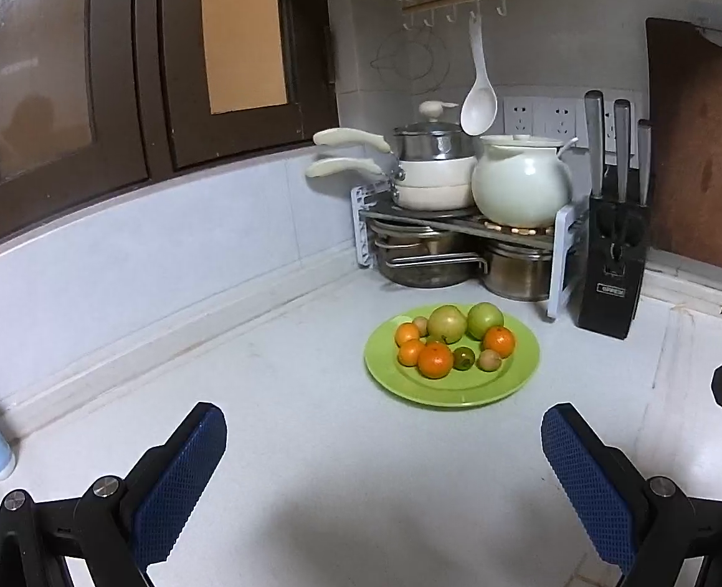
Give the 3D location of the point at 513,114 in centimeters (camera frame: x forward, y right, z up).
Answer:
(61.7, 27.8, 33.4)

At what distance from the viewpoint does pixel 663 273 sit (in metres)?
0.515

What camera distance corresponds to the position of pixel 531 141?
44.9cm

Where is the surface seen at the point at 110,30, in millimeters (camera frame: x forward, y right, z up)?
(385, -389, 397)

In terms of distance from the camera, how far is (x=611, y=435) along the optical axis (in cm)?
31.0

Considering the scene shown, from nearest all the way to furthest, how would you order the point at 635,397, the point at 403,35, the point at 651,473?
the point at 651,473, the point at 635,397, the point at 403,35

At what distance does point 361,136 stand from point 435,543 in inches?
22.53

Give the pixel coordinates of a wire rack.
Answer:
(519, 235)

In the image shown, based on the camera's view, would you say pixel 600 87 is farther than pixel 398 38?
No

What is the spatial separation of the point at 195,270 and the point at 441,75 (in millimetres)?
549

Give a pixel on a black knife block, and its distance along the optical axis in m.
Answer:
(612, 272), 0.436 m

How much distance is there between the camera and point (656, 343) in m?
0.424

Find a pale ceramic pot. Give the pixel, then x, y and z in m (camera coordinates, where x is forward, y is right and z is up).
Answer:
(522, 181), at (0.463, 0.214, 0.150)

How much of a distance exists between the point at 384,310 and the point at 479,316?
17.6 centimetres

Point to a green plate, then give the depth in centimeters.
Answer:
(453,394), 39.3 centimeters

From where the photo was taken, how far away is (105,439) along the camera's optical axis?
0.377 meters

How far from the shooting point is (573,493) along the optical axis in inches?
3.08

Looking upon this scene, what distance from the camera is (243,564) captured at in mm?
244

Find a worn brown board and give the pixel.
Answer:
[718,147]

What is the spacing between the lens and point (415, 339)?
1.538 ft

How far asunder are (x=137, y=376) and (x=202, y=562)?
1.105ft

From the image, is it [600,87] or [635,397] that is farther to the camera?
[600,87]
